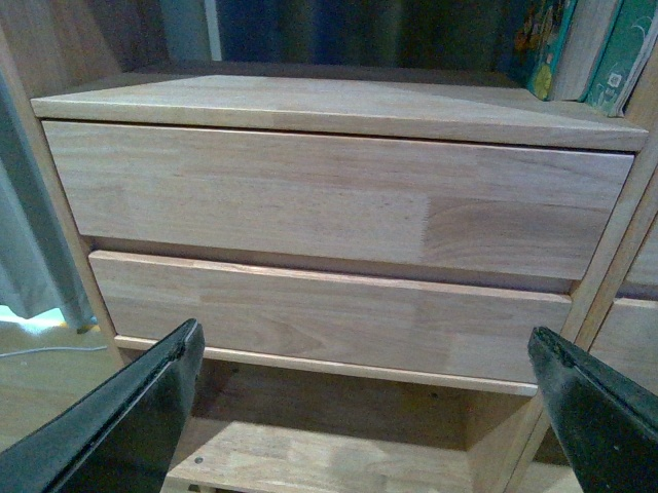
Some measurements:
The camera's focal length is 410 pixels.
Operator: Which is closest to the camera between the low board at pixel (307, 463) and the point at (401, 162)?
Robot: The nearer one is the point at (401, 162).
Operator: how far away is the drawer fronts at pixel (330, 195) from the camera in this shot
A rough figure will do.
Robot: About 40 centimetres.
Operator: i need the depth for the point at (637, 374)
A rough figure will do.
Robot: The depth is 47 centimetres.
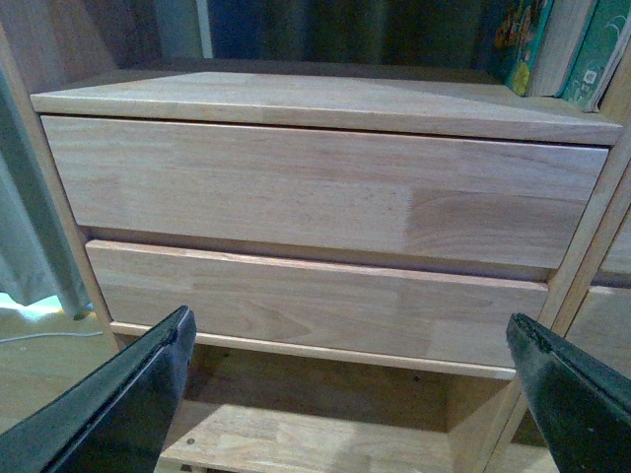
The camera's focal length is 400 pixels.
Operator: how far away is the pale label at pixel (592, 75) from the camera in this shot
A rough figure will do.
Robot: About 37 centimetres.
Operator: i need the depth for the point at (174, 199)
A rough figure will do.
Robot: The depth is 43 centimetres.
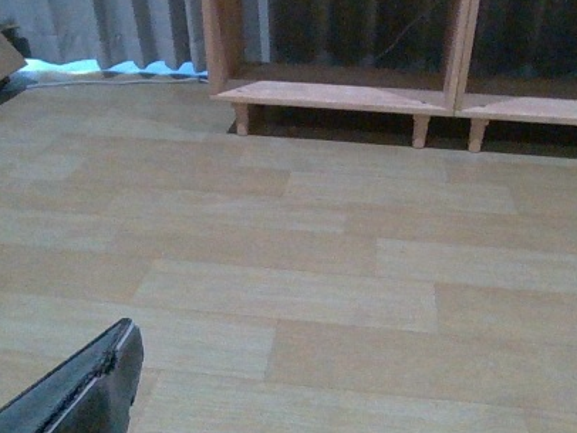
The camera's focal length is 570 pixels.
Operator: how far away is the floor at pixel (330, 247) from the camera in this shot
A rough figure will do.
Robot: About 104 centimetres.
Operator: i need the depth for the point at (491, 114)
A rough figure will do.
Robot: The depth is 136 centimetres.
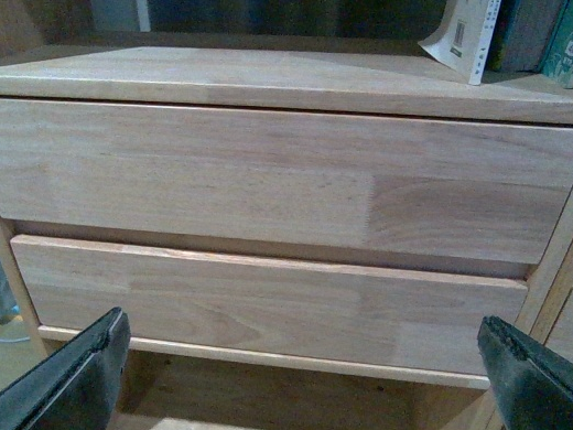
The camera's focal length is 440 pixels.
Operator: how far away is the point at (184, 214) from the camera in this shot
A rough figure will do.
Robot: About 43 centimetres.
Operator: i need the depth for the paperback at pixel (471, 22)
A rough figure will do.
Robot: The depth is 40 centimetres.
